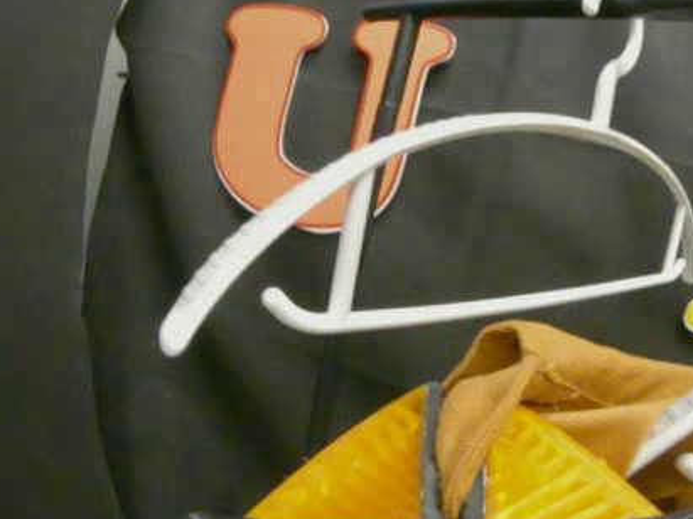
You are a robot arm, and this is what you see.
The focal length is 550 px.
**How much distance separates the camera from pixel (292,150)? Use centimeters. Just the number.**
62.1

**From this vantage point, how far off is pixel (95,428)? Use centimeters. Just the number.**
75.7

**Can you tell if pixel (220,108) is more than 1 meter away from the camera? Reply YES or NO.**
NO

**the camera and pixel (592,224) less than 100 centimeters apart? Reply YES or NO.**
YES

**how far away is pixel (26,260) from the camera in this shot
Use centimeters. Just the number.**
62.2

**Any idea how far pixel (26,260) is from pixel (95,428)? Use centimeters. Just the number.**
32.5

